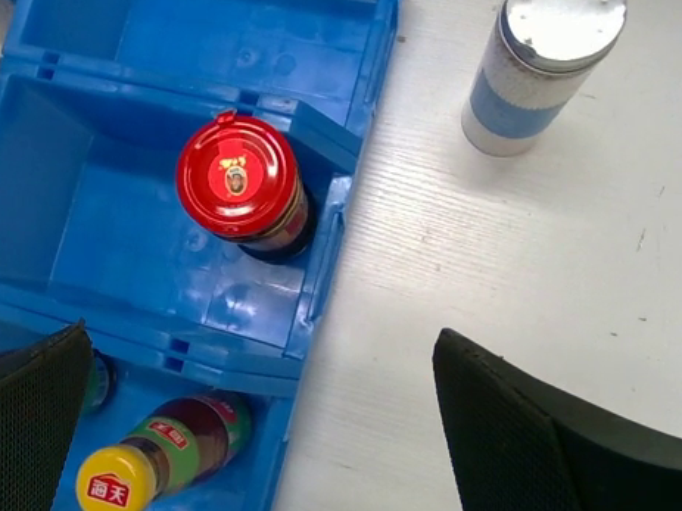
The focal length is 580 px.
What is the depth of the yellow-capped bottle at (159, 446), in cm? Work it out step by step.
Real span ≈ 3.8 cm
Edge pixels: (145, 422), (183, 488)
Span in pixels = √((183 - 145)² + (488 - 422)²) = 76 px
Distance = focal length · real span / span in pixels = 580 · 3.8 / 76 = 29.0 cm
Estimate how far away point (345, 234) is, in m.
0.437
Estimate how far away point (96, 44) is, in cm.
45.1
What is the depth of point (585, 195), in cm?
41.2
